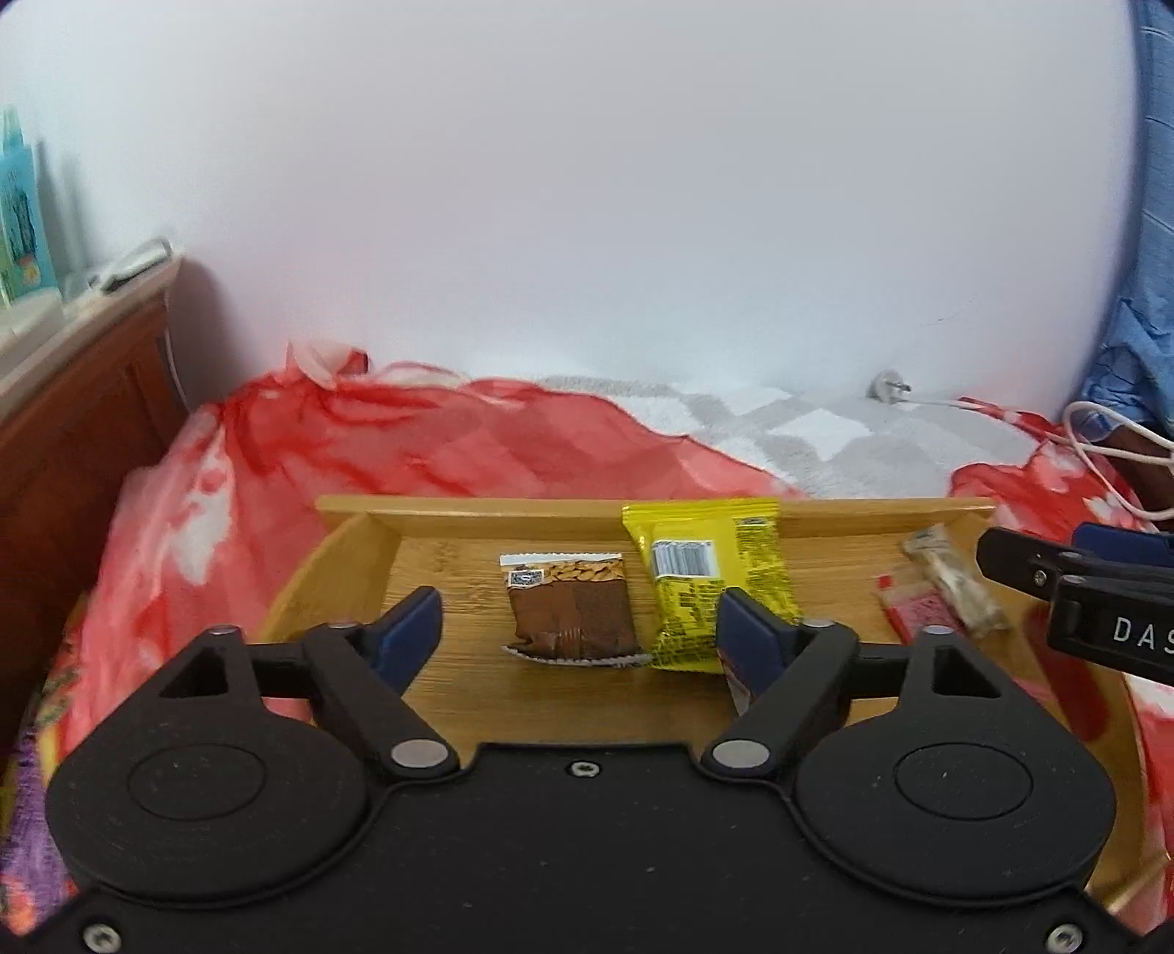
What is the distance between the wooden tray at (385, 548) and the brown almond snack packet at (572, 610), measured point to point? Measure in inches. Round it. ~4 in
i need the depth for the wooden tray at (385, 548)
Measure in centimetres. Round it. ~24 cm
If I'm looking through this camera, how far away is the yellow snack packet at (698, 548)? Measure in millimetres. ~228 mm
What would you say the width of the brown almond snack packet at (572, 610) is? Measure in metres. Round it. ~0.05 m
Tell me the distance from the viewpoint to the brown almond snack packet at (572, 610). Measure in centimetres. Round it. ~21 cm
